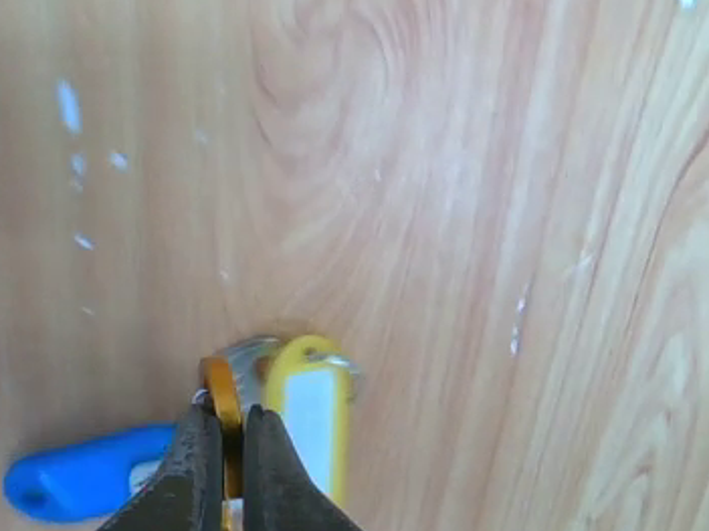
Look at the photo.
Pixel 152,196 lies at roughly 168 millimetres from the camera.
A string stretched from pixel 53,17 to pixel 407,386 would measure 104 millimetres.
Measured in 3D, the distance from pixel 255,431 to pixel 83,13 is 82 millimetres.
